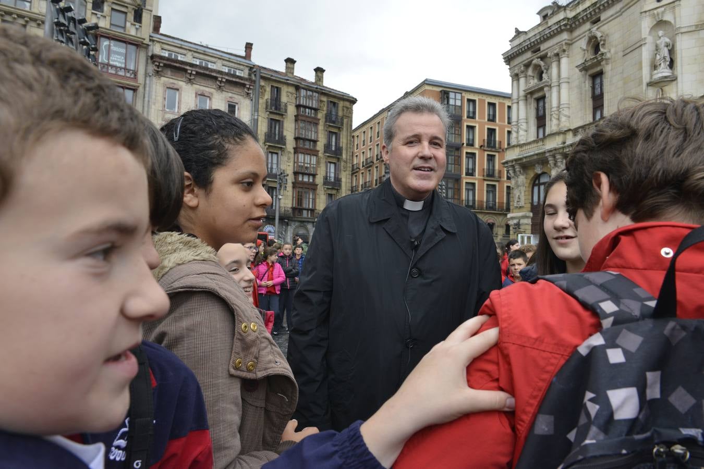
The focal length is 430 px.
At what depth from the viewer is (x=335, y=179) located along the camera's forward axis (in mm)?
41719

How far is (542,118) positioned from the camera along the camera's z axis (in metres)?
28.7

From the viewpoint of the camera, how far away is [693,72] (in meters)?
20.3

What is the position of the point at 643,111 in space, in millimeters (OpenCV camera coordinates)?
(740, -312, 1094)

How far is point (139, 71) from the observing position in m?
27.8

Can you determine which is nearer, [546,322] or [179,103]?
[546,322]

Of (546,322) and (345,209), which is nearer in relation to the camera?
(546,322)

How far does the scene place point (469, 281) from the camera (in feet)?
8.46

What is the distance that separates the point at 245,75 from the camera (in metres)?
33.0

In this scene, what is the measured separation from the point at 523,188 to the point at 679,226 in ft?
101

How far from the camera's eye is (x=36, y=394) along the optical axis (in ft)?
1.72

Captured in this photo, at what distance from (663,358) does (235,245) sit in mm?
2934

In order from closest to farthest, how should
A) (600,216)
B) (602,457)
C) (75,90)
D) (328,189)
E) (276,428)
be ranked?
(75,90), (602,457), (600,216), (276,428), (328,189)

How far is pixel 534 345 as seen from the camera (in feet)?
2.98

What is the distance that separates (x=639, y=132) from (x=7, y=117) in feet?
4.11

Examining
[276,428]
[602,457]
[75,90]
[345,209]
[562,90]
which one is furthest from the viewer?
[562,90]

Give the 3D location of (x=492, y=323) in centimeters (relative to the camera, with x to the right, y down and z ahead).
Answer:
(33, 21, 103)

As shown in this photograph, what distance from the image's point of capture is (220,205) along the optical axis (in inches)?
66.8

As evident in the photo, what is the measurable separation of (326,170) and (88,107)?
4108 centimetres

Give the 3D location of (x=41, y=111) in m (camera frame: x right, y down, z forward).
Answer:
(-0.37, -0.15, 0.51)

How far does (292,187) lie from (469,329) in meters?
38.9

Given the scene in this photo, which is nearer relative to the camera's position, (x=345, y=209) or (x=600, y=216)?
(x=600, y=216)

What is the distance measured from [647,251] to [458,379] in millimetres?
488
